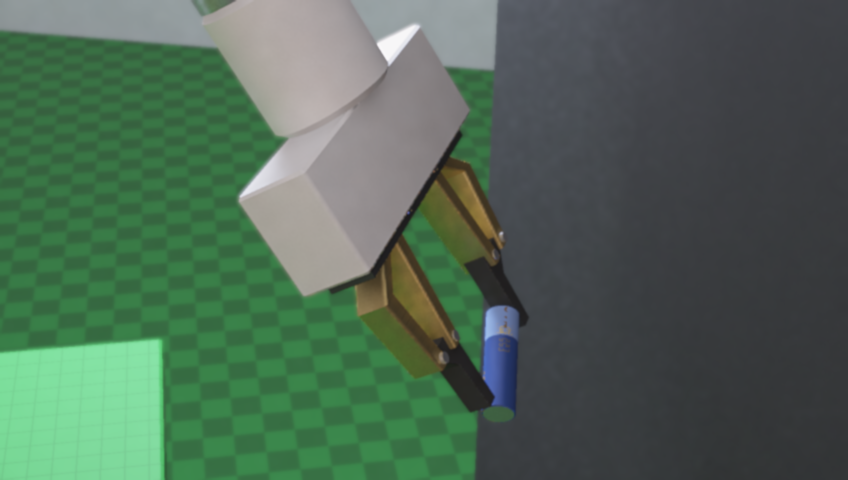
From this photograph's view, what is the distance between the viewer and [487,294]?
1.934ft

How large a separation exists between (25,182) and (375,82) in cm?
232.8

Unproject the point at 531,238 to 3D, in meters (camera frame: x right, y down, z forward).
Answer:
(0.061, -0.001, 0.774)

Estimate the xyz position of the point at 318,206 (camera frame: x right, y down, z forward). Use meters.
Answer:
(-0.037, -0.012, 0.476)

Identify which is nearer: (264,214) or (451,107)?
(264,214)

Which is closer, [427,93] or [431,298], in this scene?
[431,298]

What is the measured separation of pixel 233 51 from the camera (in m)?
0.504

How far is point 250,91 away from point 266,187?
0.175 feet

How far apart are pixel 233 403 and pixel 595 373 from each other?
1.511 metres

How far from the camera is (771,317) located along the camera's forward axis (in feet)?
1.471

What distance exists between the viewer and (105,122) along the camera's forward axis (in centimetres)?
294.0

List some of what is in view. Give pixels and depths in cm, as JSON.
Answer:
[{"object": "battery", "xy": [501, 362], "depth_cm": 56.6}]

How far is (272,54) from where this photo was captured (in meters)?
0.498

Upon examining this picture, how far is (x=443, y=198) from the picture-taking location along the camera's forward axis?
56.7 cm

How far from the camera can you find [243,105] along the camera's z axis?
302.4 centimetres

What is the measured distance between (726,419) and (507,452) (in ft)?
1.312

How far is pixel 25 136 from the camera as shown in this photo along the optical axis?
9.438 ft

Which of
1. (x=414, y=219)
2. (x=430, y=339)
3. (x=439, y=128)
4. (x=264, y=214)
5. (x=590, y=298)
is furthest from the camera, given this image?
(x=414, y=219)
